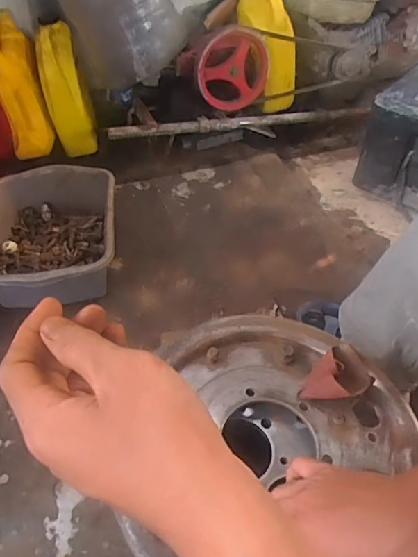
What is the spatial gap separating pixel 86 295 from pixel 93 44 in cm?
62.3

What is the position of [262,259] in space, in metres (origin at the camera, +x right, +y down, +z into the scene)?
(0.113, -0.041, 1.002)

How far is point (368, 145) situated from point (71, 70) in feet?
2.430

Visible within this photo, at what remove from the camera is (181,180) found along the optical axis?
47.53 inches

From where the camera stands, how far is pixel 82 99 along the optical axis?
45.89 inches

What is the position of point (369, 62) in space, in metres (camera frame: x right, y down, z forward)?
(0.447, -0.600, 1.313)

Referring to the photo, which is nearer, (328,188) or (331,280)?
(331,280)

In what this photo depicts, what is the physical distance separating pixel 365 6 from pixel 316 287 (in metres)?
0.784

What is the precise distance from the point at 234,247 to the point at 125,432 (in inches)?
33.82

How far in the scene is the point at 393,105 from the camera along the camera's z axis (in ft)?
3.561

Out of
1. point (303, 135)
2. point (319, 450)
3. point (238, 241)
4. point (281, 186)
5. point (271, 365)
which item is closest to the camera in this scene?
point (319, 450)

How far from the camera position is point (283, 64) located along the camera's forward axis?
120.1 centimetres

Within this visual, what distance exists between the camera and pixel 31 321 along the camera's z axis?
0.753 ft

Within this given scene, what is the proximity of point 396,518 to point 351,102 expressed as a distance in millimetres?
1259

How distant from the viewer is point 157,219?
1.109 m

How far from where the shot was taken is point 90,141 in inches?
48.34

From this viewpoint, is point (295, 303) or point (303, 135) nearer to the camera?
point (295, 303)

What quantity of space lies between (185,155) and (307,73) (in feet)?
1.281

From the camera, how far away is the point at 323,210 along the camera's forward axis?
117.1cm

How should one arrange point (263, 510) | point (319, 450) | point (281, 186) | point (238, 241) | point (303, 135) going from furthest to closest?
point (303, 135)
point (281, 186)
point (238, 241)
point (319, 450)
point (263, 510)

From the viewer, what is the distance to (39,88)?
3.689ft

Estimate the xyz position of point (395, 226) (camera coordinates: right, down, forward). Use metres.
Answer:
(0.454, -0.128, 1.147)

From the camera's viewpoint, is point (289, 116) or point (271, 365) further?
point (289, 116)
